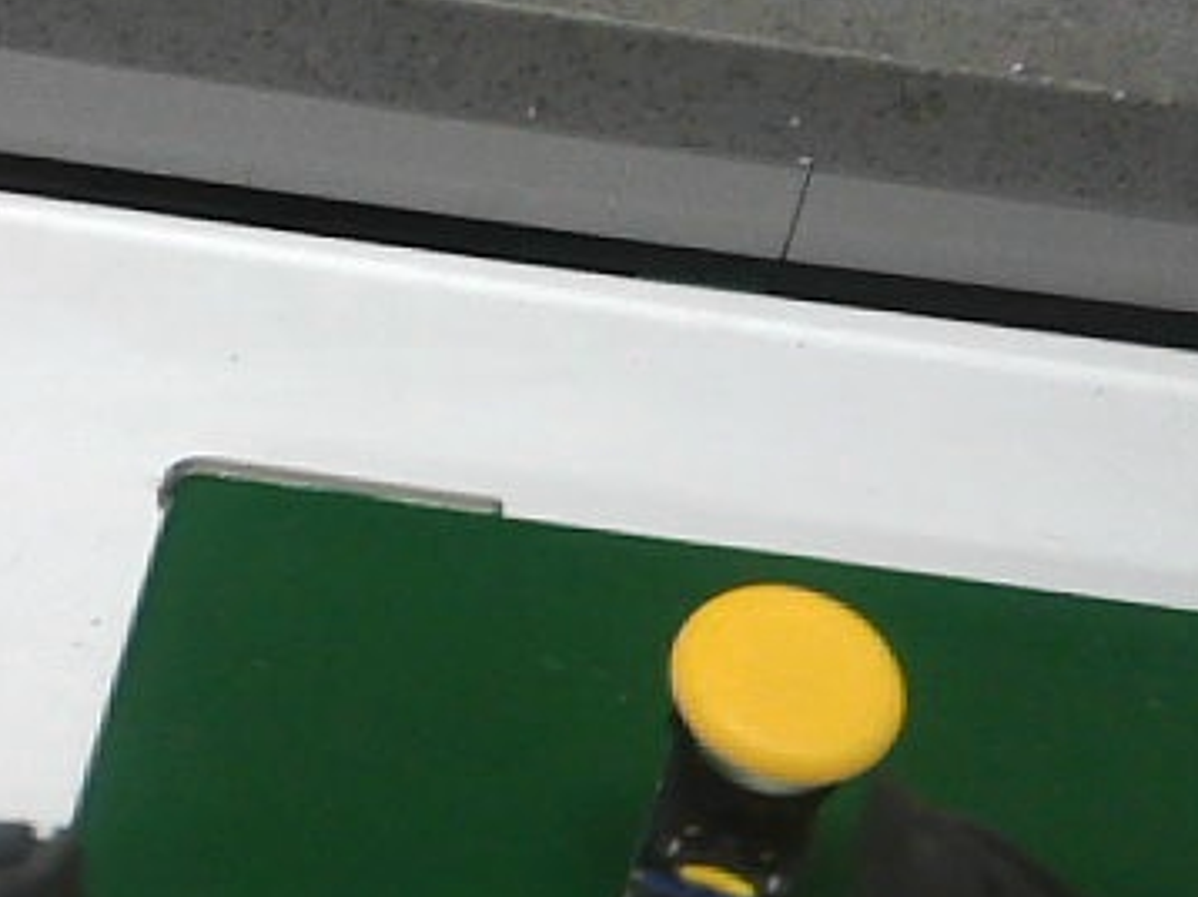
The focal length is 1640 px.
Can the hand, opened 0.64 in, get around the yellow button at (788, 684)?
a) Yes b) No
b)
